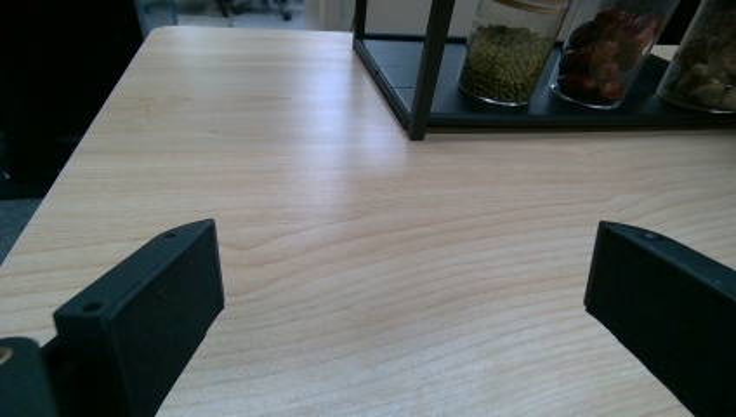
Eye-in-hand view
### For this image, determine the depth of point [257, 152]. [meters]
0.230 meters

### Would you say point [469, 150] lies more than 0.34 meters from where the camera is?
no

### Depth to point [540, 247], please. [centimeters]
18.9 centimeters

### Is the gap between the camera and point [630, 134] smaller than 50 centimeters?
yes

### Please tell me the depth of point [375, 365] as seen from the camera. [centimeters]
13.2 centimeters

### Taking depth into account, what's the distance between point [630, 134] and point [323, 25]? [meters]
1.432 meters

